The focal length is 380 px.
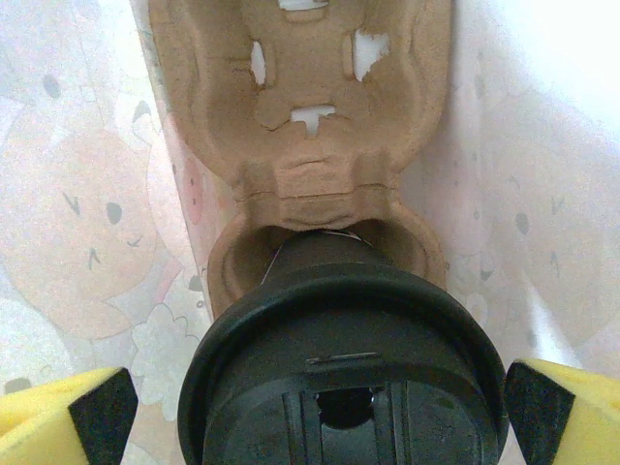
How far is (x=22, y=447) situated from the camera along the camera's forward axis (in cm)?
6.1

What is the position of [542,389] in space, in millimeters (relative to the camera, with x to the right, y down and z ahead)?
(49, 33, 79)

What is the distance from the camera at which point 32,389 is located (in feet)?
0.256

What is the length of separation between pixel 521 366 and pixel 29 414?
0.103m

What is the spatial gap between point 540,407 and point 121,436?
0.313 feet

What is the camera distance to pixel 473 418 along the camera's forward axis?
0.290 ft

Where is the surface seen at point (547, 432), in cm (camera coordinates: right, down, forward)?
(4.9, 4.2, 7.8)

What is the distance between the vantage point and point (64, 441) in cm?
7.0

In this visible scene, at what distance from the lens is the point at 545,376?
0.258 feet

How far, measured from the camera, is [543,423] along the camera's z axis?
0.259 ft

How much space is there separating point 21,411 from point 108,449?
0.072ft

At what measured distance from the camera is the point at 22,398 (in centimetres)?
7.4

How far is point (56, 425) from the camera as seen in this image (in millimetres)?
68
